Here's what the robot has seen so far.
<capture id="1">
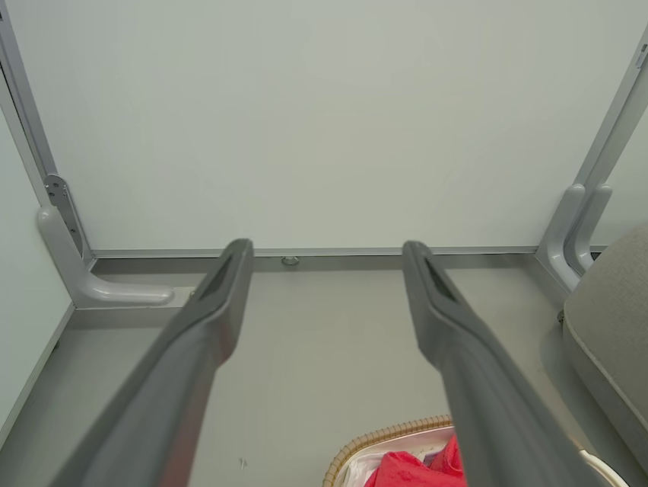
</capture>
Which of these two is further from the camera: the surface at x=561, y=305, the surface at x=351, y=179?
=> the surface at x=561, y=305
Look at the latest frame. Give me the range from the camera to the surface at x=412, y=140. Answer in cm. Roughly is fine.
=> about 63 cm
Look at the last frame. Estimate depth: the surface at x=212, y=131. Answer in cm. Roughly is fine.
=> about 58 cm
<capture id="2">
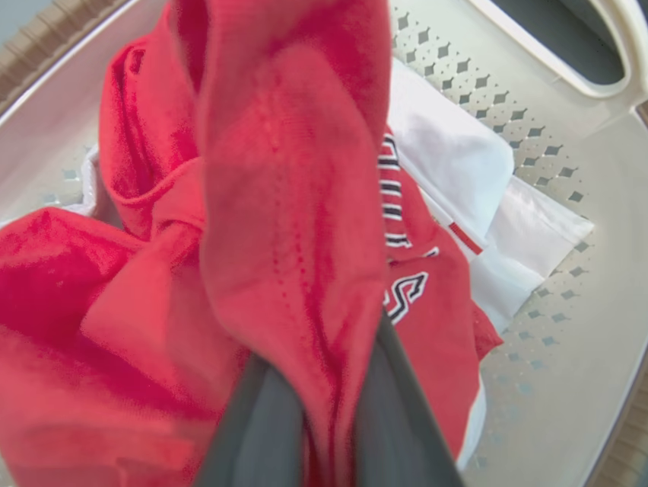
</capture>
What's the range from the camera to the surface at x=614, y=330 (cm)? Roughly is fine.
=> about 15 cm
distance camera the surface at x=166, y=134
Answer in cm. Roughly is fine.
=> about 11 cm
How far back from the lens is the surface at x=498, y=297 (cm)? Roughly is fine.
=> about 21 cm
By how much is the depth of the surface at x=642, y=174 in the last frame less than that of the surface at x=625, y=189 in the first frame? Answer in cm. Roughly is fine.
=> 61 cm
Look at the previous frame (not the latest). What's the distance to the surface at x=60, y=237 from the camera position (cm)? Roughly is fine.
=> about 51 cm
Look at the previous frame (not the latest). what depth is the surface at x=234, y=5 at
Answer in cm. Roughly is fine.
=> about 48 cm
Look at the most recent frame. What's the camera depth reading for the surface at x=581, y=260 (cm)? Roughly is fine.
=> about 19 cm
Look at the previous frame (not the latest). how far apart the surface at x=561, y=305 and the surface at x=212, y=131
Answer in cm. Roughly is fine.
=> about 78 cm
